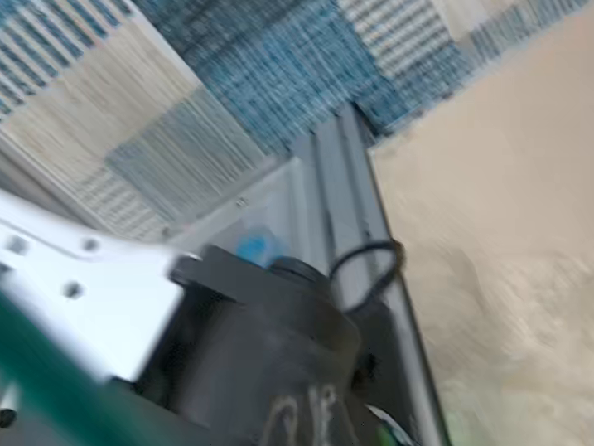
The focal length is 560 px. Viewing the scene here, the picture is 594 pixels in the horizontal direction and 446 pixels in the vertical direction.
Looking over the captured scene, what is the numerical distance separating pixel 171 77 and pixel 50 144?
0.136 m

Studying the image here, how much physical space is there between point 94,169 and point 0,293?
1.771 feet

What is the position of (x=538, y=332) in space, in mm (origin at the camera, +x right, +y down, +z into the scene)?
(123, 50, 295)

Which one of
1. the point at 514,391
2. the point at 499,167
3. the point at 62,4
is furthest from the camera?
the point at 62,4

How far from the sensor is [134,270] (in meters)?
0.217

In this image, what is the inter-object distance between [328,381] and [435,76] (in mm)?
383

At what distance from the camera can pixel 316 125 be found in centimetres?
54.1

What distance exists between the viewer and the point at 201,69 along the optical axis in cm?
49.6

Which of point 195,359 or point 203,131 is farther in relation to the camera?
point 203,131

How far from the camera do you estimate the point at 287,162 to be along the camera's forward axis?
535 mm

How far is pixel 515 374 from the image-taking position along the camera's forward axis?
11.50 inches

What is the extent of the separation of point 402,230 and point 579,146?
12.5 centimetres

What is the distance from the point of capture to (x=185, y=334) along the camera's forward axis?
0.711 feet

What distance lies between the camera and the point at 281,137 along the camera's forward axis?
54.8 cm

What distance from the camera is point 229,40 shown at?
48.1 centimetres

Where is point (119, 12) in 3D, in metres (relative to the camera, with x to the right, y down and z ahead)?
(-0.152, -0.169, 0.458)

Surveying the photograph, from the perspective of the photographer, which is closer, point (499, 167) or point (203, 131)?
point (499, 167)

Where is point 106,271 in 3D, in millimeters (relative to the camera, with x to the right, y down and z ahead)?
(-71, 15, 216)

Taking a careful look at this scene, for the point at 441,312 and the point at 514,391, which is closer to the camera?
the point at 514,391

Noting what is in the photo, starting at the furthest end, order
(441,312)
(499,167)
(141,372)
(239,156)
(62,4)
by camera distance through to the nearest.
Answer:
(239,156)
(62,4)
(499,167)
(441,312)
(141,372)

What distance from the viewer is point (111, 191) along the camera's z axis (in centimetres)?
57.2

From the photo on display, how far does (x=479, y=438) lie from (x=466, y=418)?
11 mm

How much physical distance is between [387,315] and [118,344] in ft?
0.615
